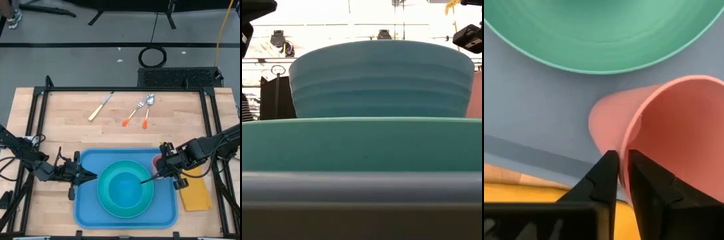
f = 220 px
the pink cup near (689, 136) left-right relation to gripper: right
the pink cup near (689, 136) forward distance from tips along the approach axis (metres): 0.04
